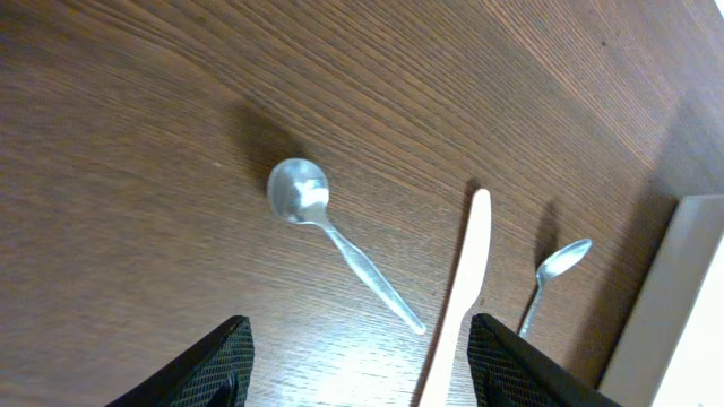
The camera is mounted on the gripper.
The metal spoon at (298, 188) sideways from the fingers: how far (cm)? Approximately 2.6 centimetres left.
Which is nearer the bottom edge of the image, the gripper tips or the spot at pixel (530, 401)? The spot at pixel (530, 401) is closer to the bottom edge than the gripper tips.
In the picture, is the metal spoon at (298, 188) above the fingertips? Yes.
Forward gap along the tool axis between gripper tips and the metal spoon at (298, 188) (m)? Looks like 0.070 metres.
